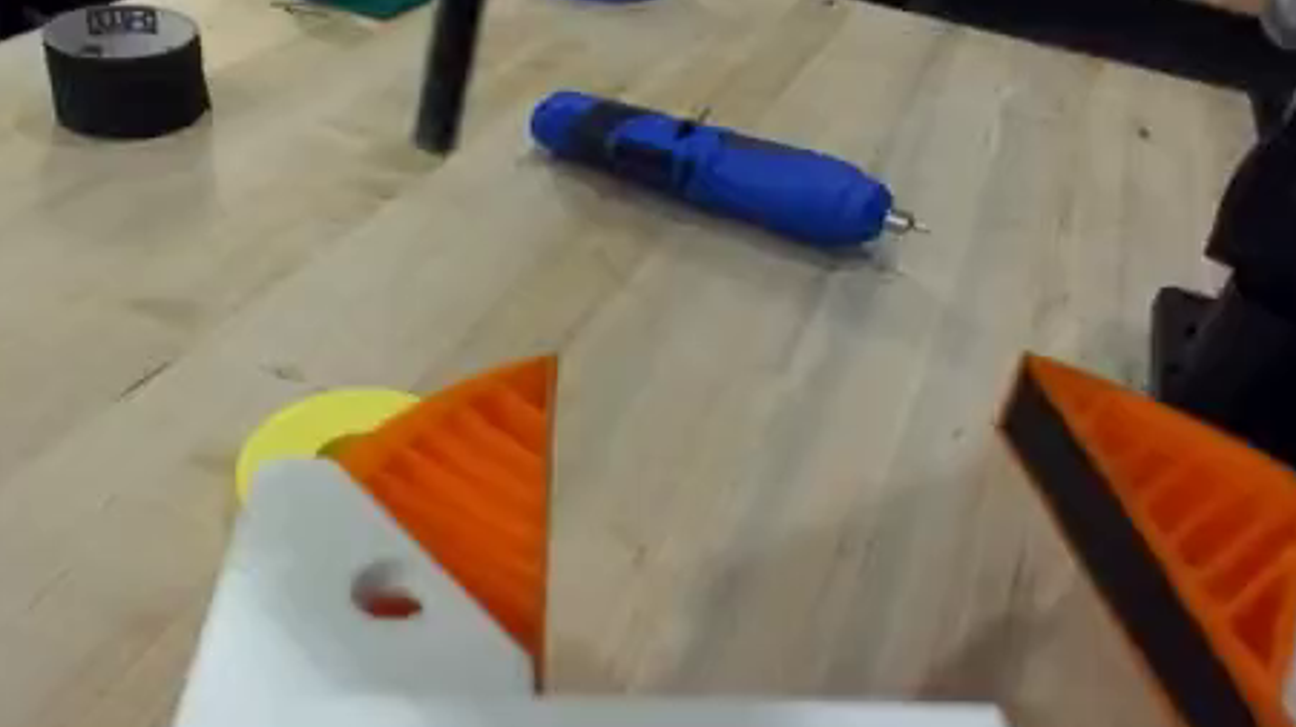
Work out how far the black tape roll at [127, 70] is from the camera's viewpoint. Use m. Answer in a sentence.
That's 0.563 m.
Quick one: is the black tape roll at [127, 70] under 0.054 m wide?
No.
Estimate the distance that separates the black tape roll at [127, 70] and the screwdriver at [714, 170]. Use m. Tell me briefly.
0.320 m
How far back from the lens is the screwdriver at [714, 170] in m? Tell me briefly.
0.559 m from the camera.
